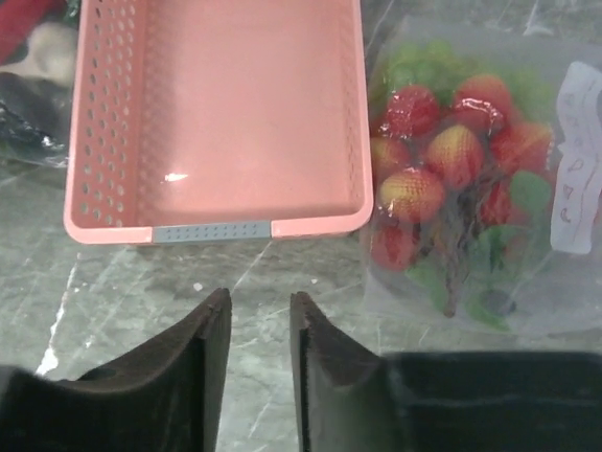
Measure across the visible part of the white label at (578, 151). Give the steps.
True size ~ 12.4 cm
Opposite edges: (574, 253), (582, 62)
Size in pixels = sqrt((582 - 574)**2 + (253 - 62)**2) = 191 px
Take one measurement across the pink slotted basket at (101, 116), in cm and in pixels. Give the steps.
True size ~ 21.0 cm
Opposite edges: (71, 121), (367, 121)
Size in pixels = 367 - 71 = 296 px
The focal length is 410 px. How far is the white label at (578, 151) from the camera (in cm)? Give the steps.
Distance = focal length * true size / size in pixels = 410 * 12.4 / 191 = 26.6 cm
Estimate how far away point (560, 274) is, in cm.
25.5
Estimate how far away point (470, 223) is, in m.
0.26
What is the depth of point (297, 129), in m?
0.36
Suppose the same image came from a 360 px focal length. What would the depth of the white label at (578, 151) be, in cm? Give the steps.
Distance = focal length * true size / size in pixels = 360 * 12.4 / 191 = 23.4 cm
